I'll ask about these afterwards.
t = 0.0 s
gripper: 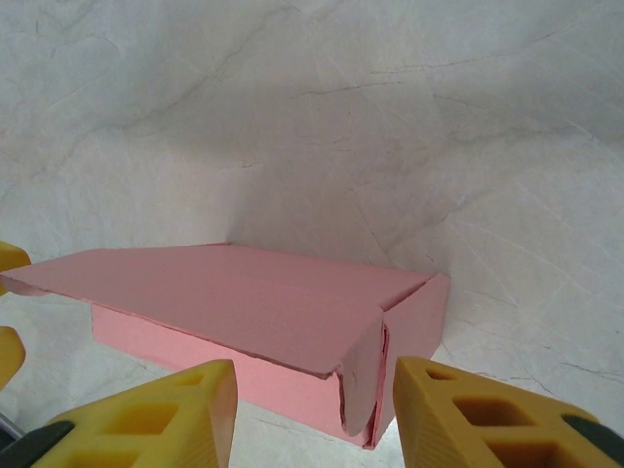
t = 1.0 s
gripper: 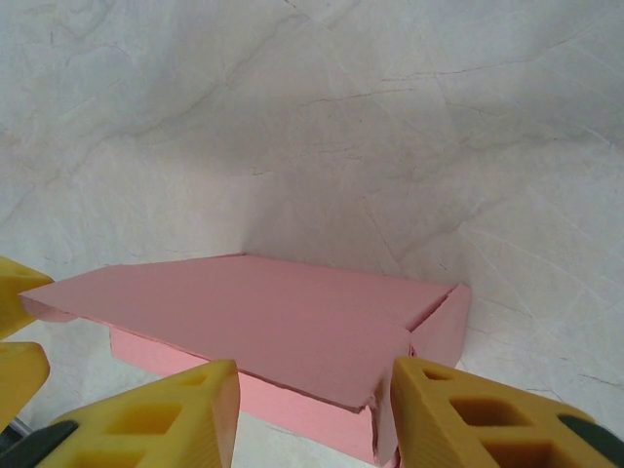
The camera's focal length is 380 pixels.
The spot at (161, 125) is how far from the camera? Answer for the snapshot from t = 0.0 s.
Around 12 inches.

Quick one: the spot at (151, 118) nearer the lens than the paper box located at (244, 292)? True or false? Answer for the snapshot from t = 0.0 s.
False.

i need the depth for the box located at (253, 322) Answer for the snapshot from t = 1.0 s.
Around 5 inches.

